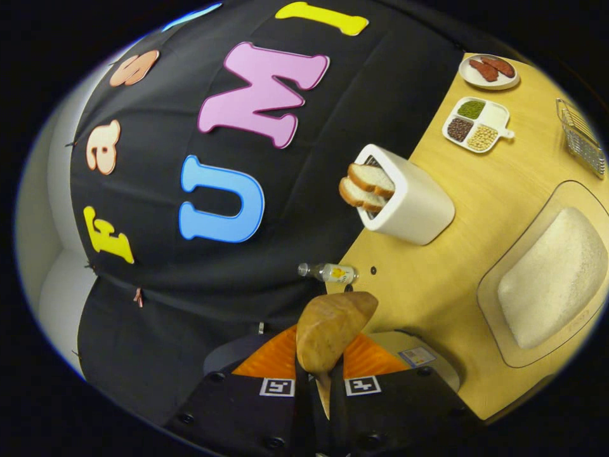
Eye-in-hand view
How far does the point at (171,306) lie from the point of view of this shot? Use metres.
The point at (171,306) sits about 0.874 meters away.
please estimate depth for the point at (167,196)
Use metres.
Somewhere near 0.546 meters.
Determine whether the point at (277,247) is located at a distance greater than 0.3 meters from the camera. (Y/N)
Y
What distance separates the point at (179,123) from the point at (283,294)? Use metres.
Somewhere around 0.884 meters.
